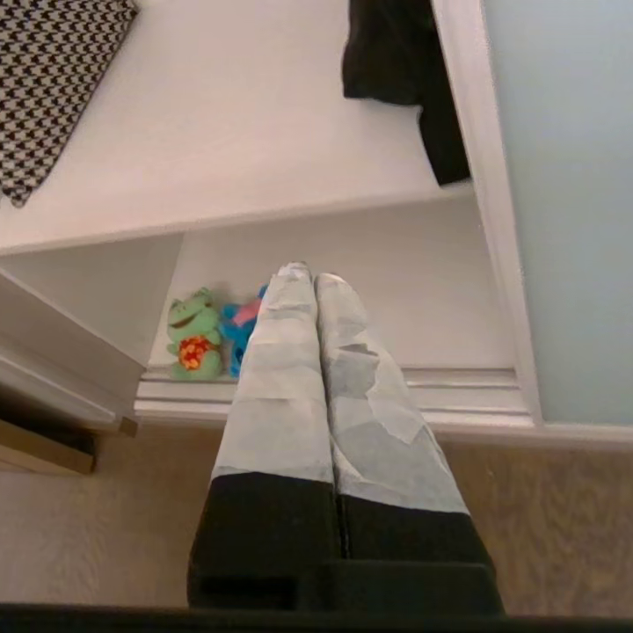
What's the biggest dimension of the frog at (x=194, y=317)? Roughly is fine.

About 17 cm, I think.

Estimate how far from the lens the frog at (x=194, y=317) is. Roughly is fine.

Its depth is about 114 cm.

